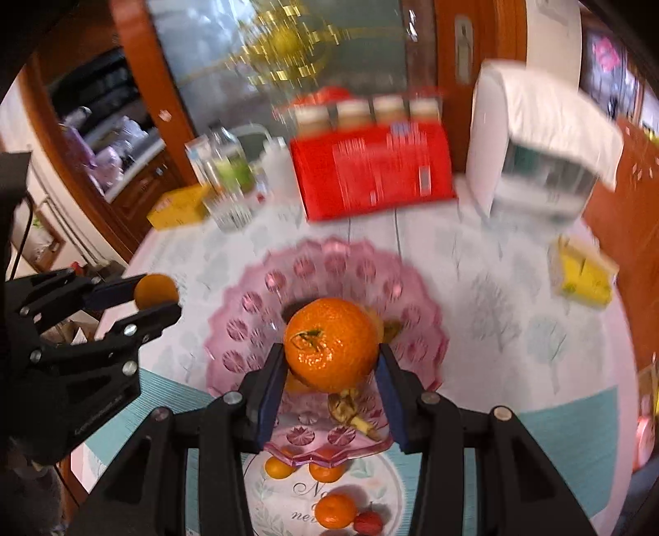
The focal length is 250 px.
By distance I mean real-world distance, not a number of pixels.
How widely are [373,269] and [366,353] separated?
231 mm

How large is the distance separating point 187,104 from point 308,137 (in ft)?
1.35

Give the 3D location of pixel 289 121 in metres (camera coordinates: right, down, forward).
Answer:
(-0.068, -0.272, 0.354)

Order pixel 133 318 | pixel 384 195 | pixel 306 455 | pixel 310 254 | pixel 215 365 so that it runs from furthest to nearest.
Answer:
pixel 384 195 → pixel 310 254 → pixel 215 365 → pixel 306 455 → pixel 133 318

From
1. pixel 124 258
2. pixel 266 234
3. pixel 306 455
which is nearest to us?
pixel 306 455

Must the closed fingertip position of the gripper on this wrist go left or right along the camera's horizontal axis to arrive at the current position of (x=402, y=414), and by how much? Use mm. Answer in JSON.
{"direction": "right", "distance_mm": 22}

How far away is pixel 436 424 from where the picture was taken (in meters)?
0.06

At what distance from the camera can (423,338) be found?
0.26 m

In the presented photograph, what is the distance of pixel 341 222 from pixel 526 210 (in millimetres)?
347

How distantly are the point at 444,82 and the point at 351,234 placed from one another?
38.1 centimetres

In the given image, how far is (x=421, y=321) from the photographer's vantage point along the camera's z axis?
0.885 feet

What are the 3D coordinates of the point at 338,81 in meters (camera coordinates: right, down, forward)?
(0.017, -0.424, 0.402)

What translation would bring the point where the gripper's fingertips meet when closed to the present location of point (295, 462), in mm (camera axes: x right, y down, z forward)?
(-33, 127, 58)

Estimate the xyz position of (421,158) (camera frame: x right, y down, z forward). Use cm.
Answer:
(15.7, -21.5, 37.4)

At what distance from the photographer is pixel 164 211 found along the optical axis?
521mm

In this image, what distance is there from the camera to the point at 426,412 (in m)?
0.07

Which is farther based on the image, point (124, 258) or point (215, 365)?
point (124, 258)

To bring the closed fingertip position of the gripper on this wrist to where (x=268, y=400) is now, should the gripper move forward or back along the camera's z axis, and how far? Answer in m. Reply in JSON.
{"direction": "back", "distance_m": 0.050}

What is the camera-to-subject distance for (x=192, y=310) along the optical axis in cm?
39.0

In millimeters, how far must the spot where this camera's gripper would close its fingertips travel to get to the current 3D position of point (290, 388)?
156

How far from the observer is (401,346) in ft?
0.92

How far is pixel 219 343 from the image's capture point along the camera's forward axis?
282 mm

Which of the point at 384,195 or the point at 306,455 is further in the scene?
the point at 384,195

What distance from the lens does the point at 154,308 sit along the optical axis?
0.416ft

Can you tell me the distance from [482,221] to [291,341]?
1.489 feet

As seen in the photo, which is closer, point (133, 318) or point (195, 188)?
point (133, 318)

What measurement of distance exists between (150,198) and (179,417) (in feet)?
5.38
